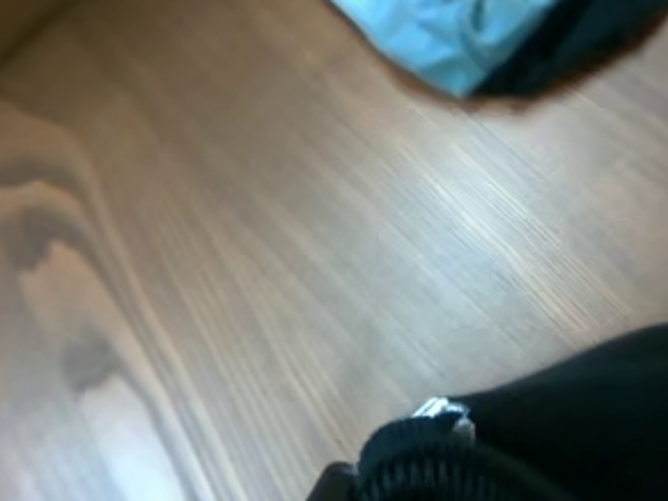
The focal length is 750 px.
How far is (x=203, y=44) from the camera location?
0.599 m

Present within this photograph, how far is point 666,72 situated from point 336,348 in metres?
0.265

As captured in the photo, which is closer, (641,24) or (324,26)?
(641,24)

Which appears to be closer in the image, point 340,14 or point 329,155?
point 329,155

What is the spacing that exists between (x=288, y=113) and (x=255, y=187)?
0.060 m

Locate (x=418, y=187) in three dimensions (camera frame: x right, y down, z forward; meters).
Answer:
(0.055, -0.041, 0.480)

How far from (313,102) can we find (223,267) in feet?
0.442

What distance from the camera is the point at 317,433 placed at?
17.56 inches

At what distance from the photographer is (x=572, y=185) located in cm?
44.1

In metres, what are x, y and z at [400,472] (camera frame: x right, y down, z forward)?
(0.008, 0.025, 0.086)

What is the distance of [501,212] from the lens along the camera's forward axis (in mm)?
452

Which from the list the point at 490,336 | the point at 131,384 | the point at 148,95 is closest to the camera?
the point at 490,336

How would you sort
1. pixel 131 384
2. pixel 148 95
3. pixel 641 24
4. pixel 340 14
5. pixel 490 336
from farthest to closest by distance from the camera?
pixel 148 95
pixel 340 14
pixel 131 384
pixel 641 24
pixel 490 336

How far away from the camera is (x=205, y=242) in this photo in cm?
52.7

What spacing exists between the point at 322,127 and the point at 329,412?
199mm

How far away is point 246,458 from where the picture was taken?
0.458 metres

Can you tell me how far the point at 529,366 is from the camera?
414 millimetres

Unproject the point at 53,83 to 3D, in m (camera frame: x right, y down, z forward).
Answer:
(-0.241, -0.144, 0.649)

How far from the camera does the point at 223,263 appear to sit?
1.690 feet

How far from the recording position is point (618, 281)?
41.1 centimetres

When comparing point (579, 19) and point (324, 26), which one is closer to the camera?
point (579, 19)

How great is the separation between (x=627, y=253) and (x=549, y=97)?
116 mm

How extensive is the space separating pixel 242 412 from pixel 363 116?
214mm
